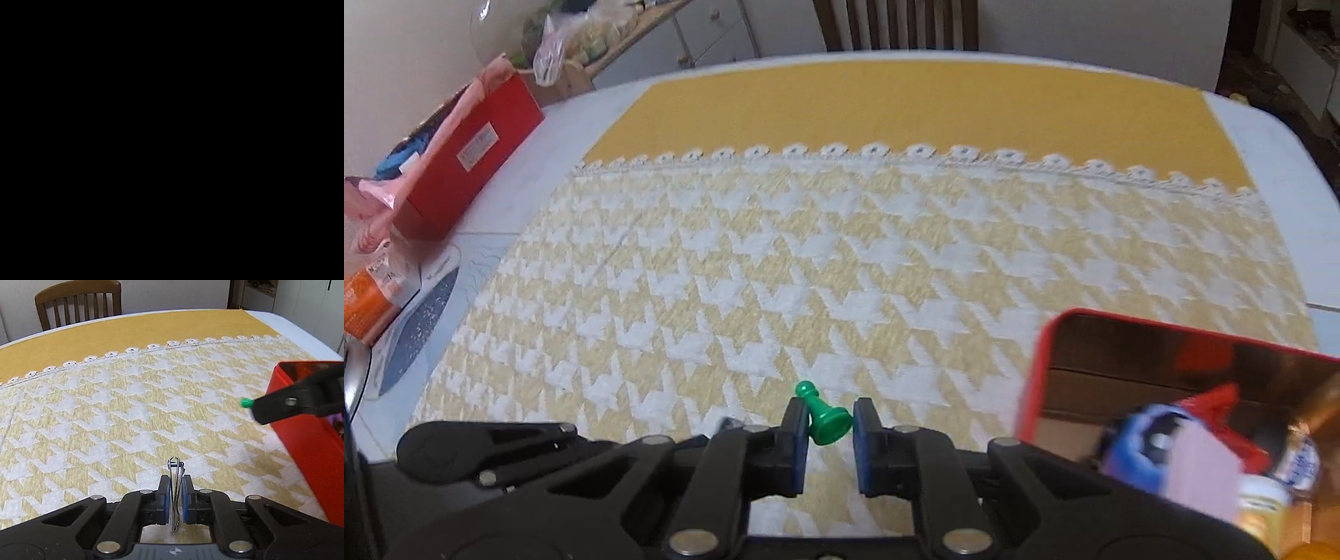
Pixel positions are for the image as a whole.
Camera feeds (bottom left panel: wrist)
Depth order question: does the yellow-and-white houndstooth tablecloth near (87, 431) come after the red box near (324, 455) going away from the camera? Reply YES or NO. YES
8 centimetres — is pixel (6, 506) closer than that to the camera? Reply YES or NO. NO
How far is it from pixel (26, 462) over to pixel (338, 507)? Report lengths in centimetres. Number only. 30.3
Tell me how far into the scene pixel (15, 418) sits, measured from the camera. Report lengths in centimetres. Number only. 24.2
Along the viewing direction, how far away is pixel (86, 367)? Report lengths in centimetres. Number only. 31.8
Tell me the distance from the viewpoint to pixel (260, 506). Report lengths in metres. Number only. 0.086
